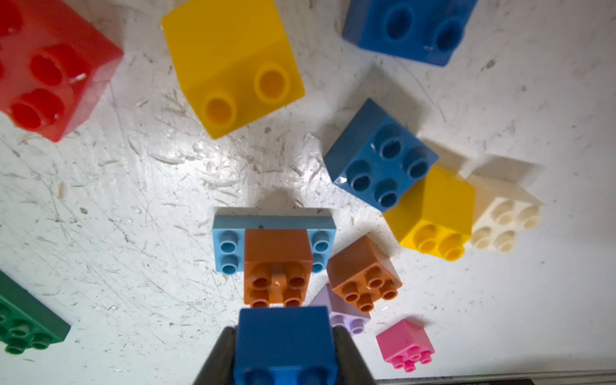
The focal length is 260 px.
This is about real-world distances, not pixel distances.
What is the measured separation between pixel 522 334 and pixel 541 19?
11.25 inches

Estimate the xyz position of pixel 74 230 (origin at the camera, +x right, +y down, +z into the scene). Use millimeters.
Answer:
(-117, 18, 117)

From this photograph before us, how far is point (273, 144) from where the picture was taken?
0.367ft

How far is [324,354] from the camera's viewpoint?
68mm

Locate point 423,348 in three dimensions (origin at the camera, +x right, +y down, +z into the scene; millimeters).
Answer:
(92, 117, 213)

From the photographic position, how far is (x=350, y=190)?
108mm

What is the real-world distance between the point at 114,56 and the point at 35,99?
0.025 m

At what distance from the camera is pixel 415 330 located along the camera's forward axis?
219mm

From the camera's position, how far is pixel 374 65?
101mm

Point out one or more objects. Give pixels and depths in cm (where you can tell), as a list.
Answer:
- brown brick (277,260): 11.3 cm
- blue square lego brick (285,363)
- light-blue plate (227,244): 12.6 cm

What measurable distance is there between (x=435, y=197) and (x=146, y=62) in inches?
4.92

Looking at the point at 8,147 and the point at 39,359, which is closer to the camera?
the point at 8,147

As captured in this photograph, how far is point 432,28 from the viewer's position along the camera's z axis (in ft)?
0.256

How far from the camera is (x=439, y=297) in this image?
209mm

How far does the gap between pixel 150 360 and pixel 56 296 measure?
0.093 meters

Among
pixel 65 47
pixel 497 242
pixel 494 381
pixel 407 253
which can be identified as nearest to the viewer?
pixel 65 47

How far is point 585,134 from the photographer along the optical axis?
0.139 m

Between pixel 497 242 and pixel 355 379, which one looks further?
pixel 497 242
